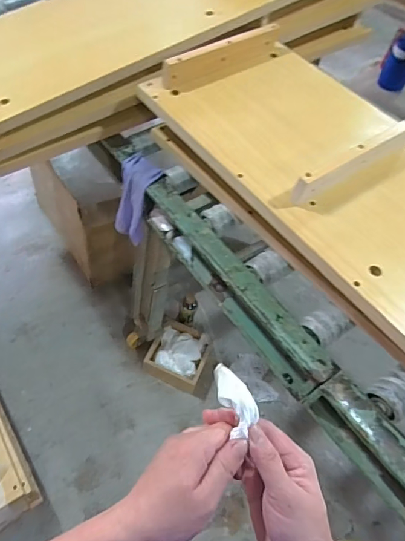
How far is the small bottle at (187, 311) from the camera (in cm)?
140.1
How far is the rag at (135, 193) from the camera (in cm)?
98.0
